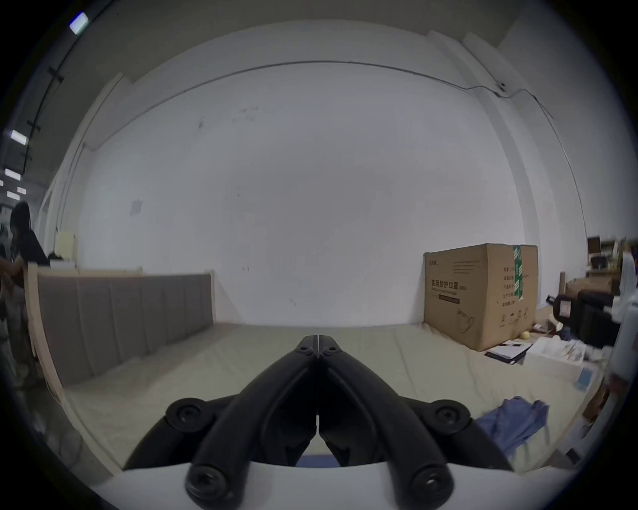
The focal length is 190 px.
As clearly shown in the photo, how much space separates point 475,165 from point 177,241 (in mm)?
2773

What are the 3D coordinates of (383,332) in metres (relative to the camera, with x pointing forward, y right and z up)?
(1.029, 0.386, -0.461)

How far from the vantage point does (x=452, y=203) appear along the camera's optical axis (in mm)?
1255

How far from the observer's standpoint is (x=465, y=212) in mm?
1248

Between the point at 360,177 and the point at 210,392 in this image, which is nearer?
the point at 210,392

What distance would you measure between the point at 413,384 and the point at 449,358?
273 millimetres

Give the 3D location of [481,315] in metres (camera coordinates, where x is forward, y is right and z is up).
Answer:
(0.616, 0.733, -0.270)

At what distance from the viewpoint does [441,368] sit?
535 mm

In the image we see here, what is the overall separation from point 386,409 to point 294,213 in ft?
4.20

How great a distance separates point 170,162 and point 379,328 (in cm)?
230.6

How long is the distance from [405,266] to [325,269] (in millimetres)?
560

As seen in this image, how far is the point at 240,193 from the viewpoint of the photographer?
128.1cm

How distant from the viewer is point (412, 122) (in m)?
1.31

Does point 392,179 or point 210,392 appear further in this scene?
point 392,179

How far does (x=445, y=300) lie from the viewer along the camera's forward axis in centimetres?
94.8

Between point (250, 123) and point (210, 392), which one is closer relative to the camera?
point (210, 392)

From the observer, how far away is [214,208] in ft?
4.19

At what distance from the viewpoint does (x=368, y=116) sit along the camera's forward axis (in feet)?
4.32

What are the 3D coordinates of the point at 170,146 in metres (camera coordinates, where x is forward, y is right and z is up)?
(1.326, -1.528, 1.131)

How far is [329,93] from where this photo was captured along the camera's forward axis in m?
1.34

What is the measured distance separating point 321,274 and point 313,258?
0.12 metres
